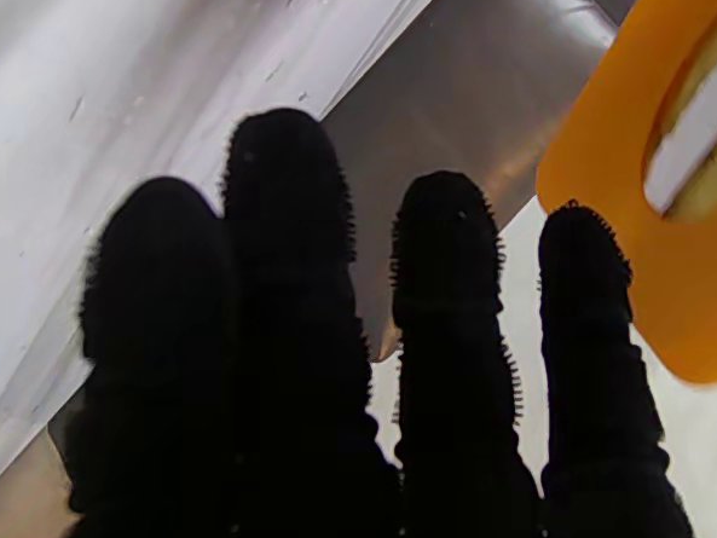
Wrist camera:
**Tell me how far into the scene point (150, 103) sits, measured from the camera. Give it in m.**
0.263 m.

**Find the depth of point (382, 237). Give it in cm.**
58.6 cm.

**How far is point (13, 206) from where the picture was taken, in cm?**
23.8 cm.

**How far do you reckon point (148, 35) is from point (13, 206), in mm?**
74 mm.

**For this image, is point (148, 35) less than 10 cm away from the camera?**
No.

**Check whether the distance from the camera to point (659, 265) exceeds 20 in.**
No.

